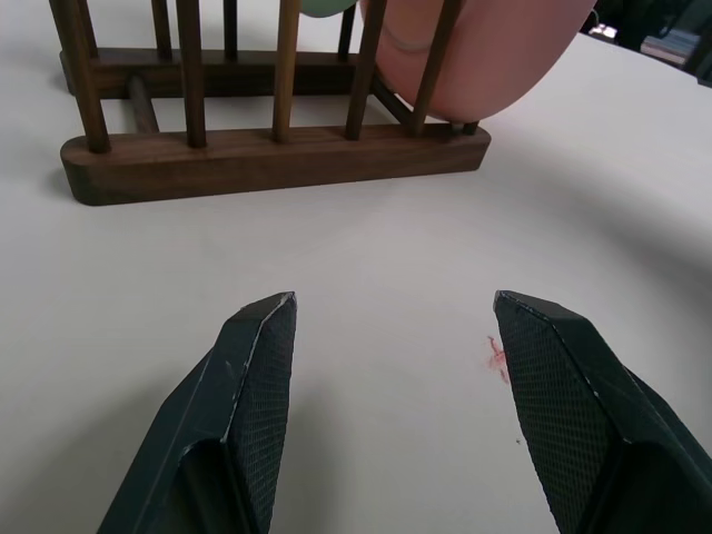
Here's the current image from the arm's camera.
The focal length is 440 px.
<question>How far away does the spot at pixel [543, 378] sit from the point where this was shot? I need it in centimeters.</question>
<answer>Its depth is about 7.9 centimeters.</answer>
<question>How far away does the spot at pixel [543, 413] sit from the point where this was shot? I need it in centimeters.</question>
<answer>Its depth is about 7.9 centimeters.</answer>
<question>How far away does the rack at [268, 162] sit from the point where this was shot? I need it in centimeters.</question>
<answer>Its depth is about 20.5 centimeters.</answer>
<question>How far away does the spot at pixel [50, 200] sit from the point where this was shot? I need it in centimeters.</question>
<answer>Its depth is about 17.9 centimeters.</answer>
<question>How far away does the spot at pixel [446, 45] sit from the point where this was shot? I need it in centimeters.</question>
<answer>Its depth is about 21.1 centimeters.</answer>
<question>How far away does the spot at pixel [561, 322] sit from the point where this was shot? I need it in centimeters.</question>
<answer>Its depth is about 7.7 centimeters.</answer>
